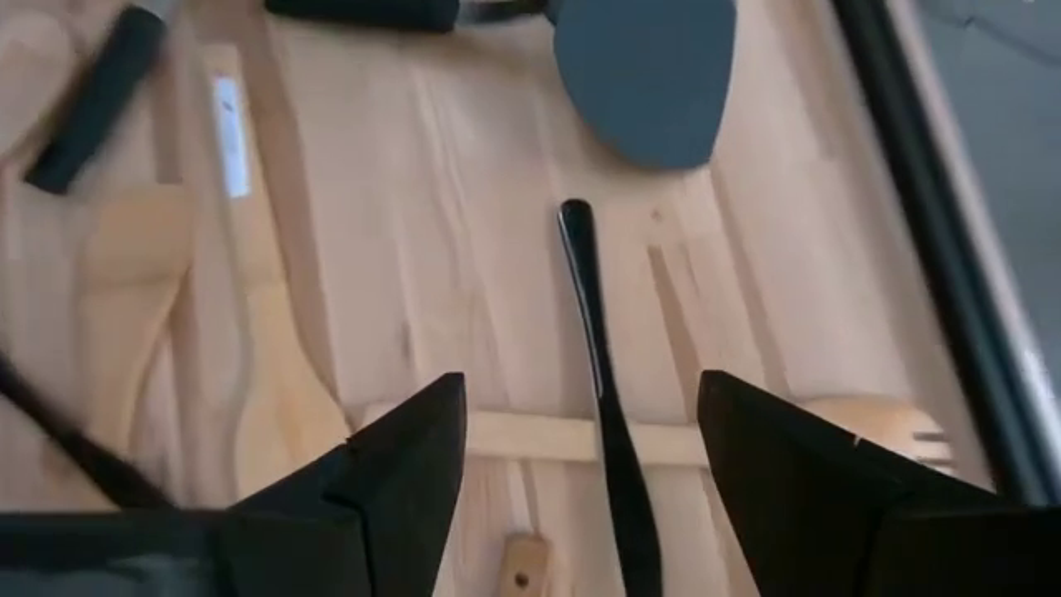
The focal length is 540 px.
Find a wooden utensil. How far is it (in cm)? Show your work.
Location: (138, 246)
Edge pixels: (89, 400), (159, 187)
Size in pixels = √((159 - 89)² + (400 - 187)²) = 224 px
Real size ≈ 12.3 cm
Distance = focal length × real size / size in pixels = 540 × 12.3 / 224 = 29.7 cm
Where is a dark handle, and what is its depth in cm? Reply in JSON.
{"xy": [123, 63], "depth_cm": 31.0}
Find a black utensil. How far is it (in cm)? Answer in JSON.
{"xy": [627, 491], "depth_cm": 27.1}
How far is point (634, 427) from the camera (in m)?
0.277
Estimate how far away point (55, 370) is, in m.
0.292
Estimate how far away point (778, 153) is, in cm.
30.2
